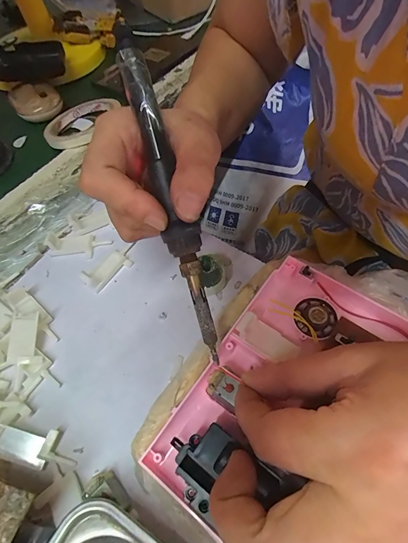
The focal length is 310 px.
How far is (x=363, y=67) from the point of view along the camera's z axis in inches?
6.87

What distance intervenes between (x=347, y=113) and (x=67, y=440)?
0.937 ft

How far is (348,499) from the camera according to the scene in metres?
0.103

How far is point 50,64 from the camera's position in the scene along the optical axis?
0.438m

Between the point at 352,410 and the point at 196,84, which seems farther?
the point at 196,84

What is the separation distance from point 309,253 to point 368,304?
14.5cm

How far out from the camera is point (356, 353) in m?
0.143

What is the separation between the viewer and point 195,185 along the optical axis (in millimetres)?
159

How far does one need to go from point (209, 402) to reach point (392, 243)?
0.697 feet

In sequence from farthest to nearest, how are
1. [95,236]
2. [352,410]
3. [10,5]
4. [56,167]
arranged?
[10,5]
[56,167]
[95,236]
[352,410]

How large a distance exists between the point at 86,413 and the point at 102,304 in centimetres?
8.7

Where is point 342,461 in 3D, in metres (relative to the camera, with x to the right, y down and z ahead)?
(0.048, 0.066, 0.106)

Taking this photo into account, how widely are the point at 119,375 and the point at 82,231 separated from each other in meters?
0.148

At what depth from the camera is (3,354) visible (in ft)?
0.794

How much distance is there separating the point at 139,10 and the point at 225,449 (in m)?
0.747

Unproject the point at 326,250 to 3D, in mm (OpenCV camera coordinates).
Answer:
(128, -22, 320)

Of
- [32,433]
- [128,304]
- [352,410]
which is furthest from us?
[128,304]

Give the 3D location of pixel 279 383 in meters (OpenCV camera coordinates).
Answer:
(0.038, 0.057, 0.156)

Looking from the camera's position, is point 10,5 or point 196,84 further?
point 10,5

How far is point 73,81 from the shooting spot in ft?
1.517

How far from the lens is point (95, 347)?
247 mm

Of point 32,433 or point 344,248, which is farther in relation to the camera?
point 344,248

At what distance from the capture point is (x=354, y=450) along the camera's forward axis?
0.104 metres
